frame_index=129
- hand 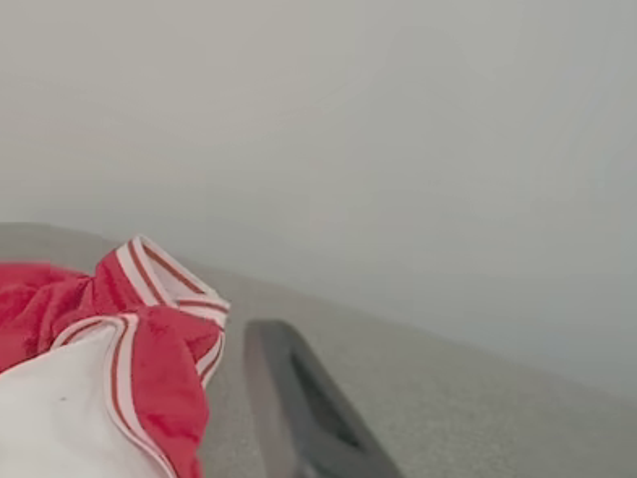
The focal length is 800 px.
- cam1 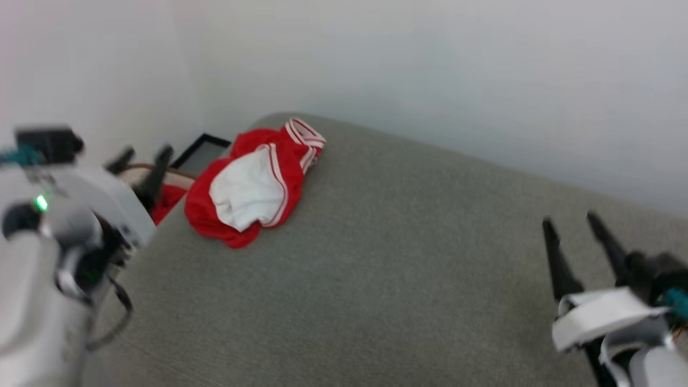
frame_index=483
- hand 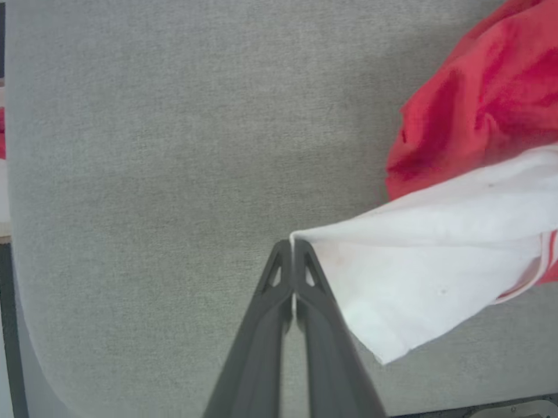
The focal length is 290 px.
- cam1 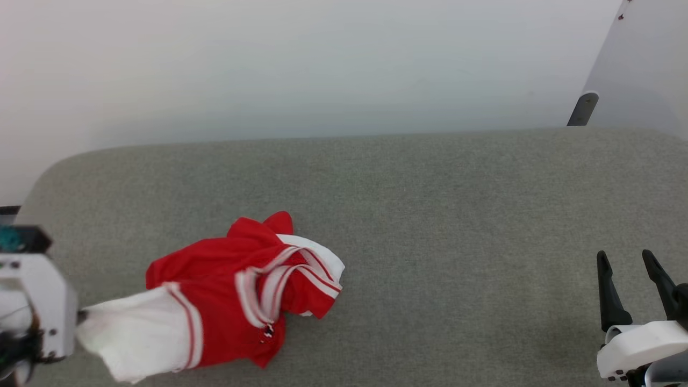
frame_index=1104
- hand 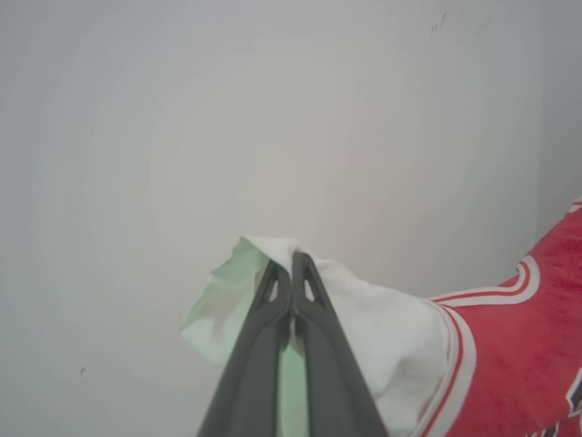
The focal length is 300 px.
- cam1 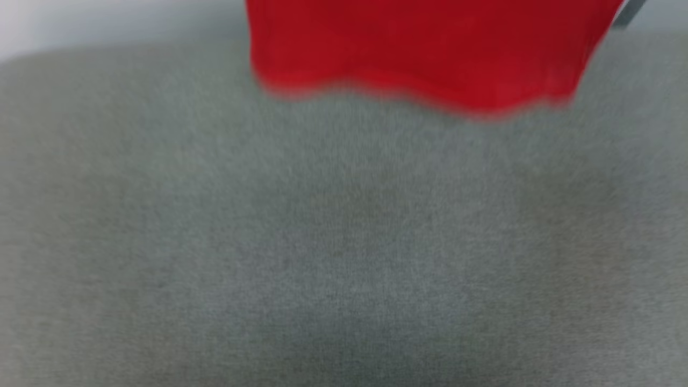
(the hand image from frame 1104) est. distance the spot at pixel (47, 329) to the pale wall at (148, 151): 203 millimetres
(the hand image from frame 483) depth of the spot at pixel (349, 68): 206 millimetres
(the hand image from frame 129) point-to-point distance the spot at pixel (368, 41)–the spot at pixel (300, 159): 113 millimetres
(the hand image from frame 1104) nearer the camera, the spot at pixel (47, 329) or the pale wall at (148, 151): the spot at pixel (47, 329)
